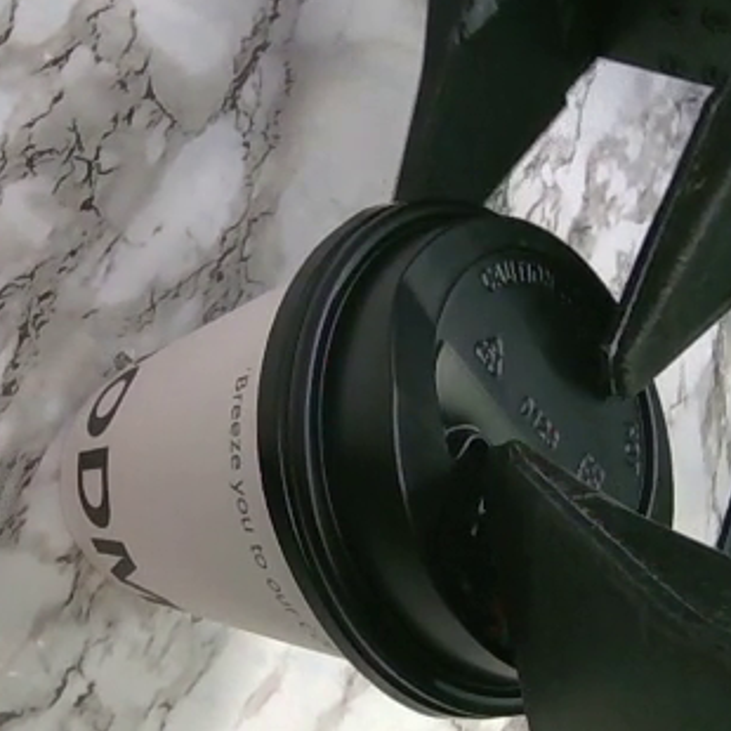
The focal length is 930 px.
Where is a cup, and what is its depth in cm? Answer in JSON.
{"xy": [269, 475], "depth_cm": 14.1}
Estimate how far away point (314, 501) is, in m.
0.14
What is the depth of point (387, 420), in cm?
13.3
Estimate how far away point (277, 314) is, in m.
0.15
